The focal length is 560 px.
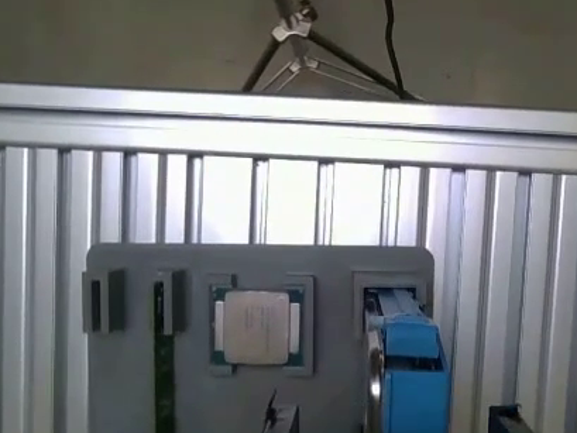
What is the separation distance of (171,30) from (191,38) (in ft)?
0.146

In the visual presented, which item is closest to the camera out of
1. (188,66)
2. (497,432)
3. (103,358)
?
(497,432)

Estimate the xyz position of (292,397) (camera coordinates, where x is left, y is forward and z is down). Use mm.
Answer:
(-2, 326, 107)

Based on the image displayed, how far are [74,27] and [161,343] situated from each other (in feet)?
3.537

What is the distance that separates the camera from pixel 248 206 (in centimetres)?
33.9

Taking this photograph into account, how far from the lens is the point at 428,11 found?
113.2 centimetres

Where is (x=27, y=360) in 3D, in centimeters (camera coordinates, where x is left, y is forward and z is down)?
(15.8, 35.1, 8.8)

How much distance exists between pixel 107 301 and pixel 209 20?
981 millimetres

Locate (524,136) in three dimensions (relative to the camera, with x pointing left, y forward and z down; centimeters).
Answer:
(-14.1, 32.5, -4.8)

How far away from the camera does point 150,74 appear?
3.920 feet

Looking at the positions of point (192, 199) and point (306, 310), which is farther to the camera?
point (192, 199)

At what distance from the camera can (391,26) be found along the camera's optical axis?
1.139 metres

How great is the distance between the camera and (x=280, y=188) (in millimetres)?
338

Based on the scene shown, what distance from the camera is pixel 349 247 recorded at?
1.075ft

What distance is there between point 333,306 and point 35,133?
0.206 metres

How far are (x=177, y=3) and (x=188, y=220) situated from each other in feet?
3.194

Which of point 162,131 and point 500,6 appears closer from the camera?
point 162,131

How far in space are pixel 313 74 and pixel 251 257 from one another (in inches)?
30.00

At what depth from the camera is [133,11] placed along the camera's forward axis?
1.208m

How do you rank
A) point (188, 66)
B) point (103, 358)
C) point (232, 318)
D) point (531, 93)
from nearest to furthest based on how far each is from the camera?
point (232, 318), point (103, 358), point (531, 93), point (188, 66)

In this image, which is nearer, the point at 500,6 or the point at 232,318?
the point at 232,318

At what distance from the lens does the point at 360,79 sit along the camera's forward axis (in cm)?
104.7

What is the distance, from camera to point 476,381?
0.323m
